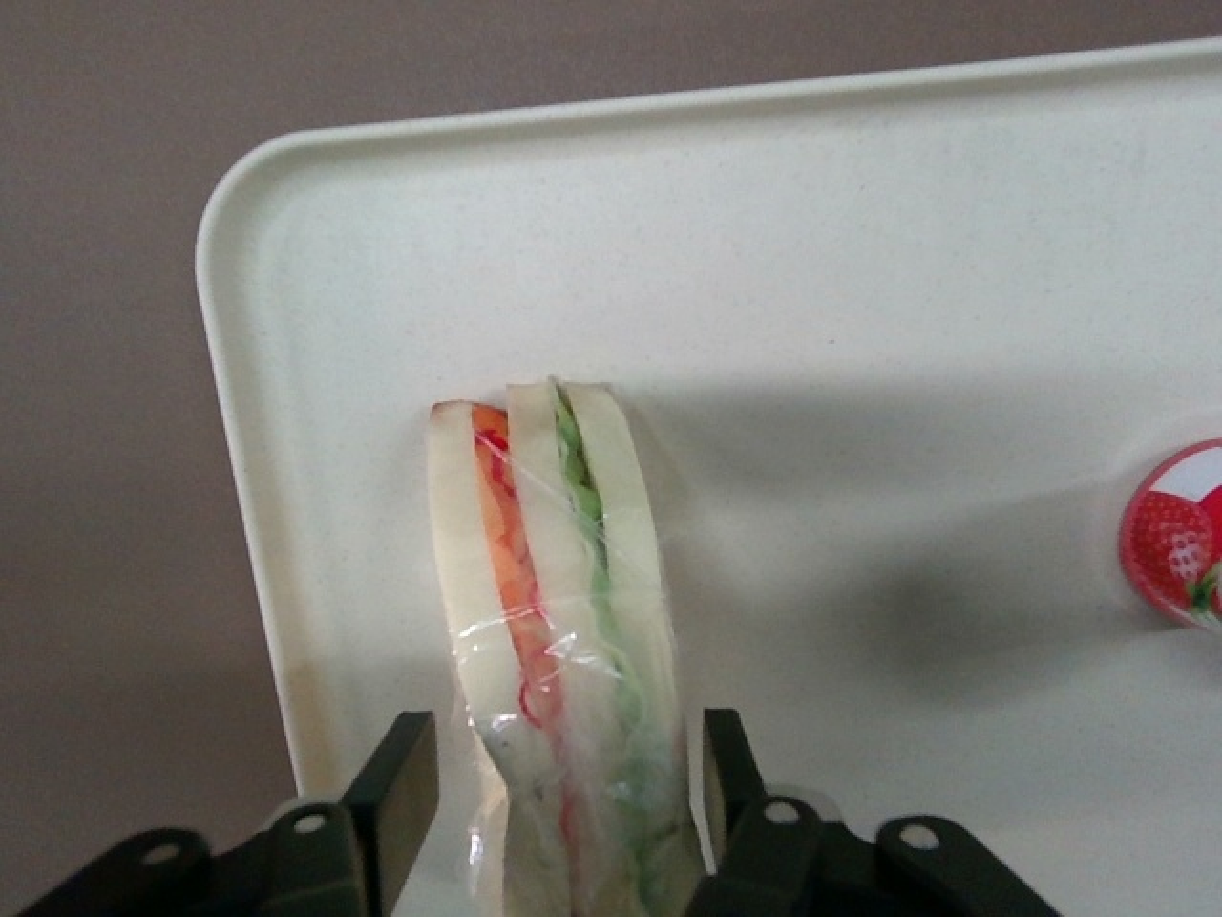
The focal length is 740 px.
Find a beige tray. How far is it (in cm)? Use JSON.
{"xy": [858, 287], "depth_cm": 17.9}
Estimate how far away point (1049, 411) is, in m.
0.183
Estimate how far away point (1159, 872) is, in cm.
21.1
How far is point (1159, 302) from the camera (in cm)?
17.6
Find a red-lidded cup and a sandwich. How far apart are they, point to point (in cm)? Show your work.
Red-lidded cup: at (1180, 556), depth ≈ 17.5 cm
Sandwich: at (552, 614), depth ≈ 14.1 cm
Difference across the image ≈ 14.7 cm
Depth difference = 17.5 - 14.1 = 3.4 cm
Straight-line distance = sqrt(difference across the image^2 + depth difference^2) = sqrt(14.7^2 + 3.4^2) = 15.1 cm
